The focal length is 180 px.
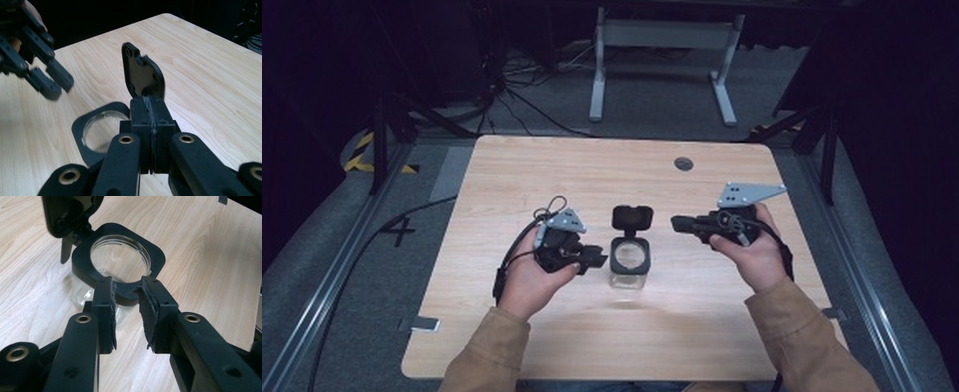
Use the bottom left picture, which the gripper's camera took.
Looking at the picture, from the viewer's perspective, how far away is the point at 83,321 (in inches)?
2.91

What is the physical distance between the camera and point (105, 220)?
0.30 metres

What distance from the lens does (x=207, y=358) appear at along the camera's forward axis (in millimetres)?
57

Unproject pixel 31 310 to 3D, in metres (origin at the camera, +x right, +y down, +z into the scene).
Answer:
(-0.116, 0.020, 0.197)

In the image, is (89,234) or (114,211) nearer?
(89,234)

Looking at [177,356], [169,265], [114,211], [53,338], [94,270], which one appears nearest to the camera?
[177,356]

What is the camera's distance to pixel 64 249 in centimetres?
18.4

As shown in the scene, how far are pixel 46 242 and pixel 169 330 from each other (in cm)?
23.5

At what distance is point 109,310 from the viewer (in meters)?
0.08

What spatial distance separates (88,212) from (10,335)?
0.15m

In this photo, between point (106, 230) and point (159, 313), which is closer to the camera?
point (159, 313)

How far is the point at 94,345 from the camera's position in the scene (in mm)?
60

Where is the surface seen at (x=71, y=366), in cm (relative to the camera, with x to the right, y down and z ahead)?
(-1.8, 2.2, 5.1)

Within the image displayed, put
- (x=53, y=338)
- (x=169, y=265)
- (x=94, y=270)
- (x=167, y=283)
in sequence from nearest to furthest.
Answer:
(x=94, y=270) → (x=53, y=338) → (x=167, y=283) → (x=169, y=265)

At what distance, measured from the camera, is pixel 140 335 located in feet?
0.72

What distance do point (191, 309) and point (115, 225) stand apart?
0.16 meters

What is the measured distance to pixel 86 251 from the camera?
152 millimetres

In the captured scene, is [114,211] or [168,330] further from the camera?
[114,211]

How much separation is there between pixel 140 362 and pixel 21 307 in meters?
0.15

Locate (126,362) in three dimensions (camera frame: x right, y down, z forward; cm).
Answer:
(-0.5, 7.7, 20.0)

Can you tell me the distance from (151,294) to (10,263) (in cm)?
21.2

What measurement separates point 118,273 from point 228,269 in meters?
0.20

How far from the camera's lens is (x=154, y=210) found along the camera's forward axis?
355 mm
